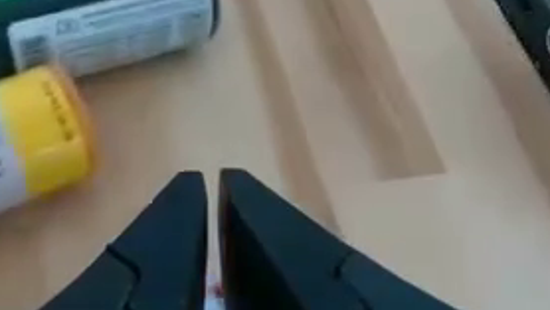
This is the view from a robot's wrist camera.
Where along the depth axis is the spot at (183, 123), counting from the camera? 208 millimeters or so.
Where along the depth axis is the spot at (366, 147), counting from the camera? 222 millimeters or so.
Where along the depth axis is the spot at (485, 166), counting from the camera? 230 millimeters or so.
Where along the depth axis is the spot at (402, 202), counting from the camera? 215 millimeters or so.
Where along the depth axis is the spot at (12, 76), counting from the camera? 176 millimeters or so.
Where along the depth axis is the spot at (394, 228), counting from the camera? 209 millimeters or so.
